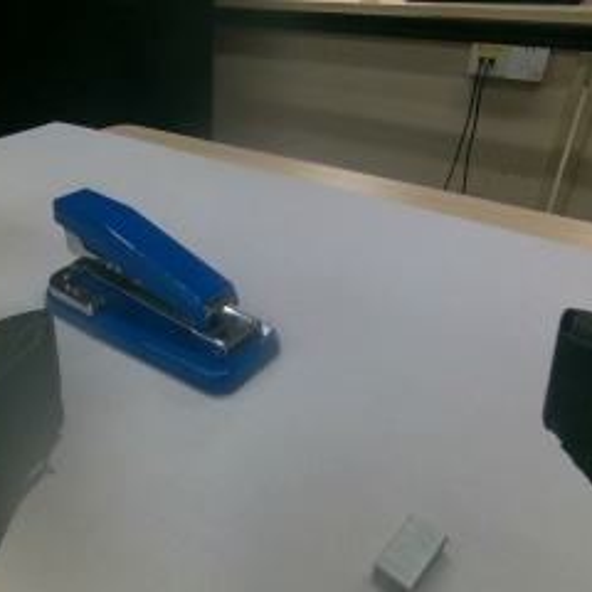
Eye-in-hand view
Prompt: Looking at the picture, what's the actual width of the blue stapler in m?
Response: roughly 0.057 metres

